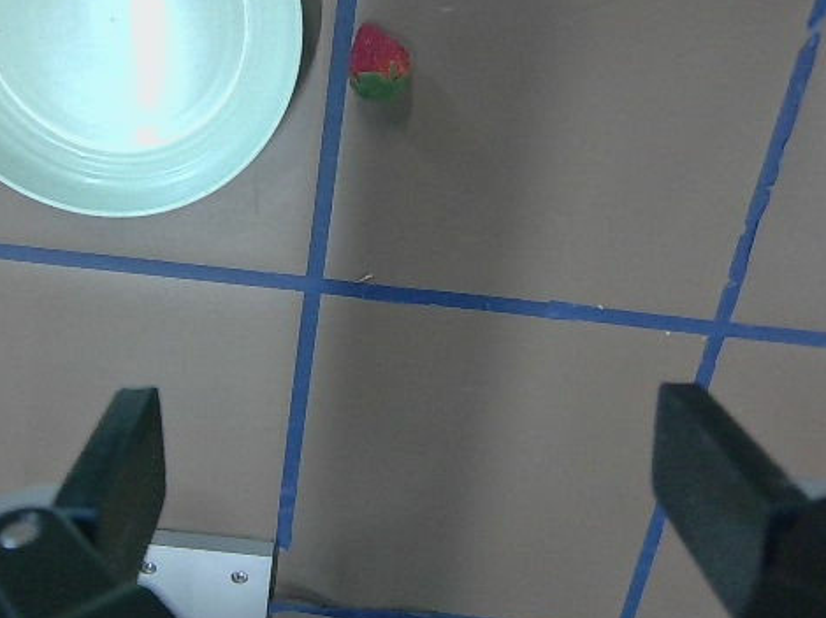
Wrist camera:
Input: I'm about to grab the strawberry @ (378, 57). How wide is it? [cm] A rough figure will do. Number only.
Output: 3
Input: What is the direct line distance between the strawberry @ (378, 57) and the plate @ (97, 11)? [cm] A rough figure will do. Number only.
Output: 14
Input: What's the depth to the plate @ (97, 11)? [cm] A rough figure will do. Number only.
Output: 41
